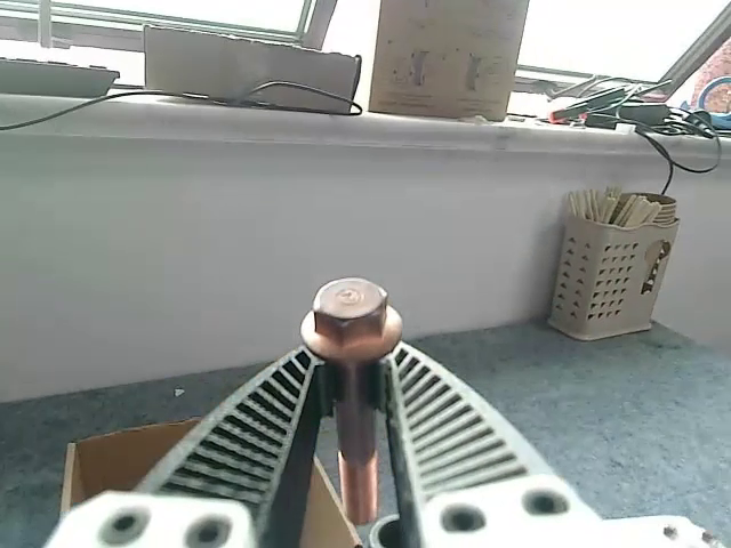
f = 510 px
Q1. Do you think the pale wall at (227, 239) or the slotted beige holder at (610, 273) is closer to the camera?
A1. pale wall

Q2. Estimate the distance between the camera and the copper bolt at (353, 388). Measure in centimeters. Number only.
A2. 12.1

Q3. how far behind the spot at pixel (450, 396), depth-wise, is the spot at pixel (338, 208), in centimeters? Number only.
A3. 43.4

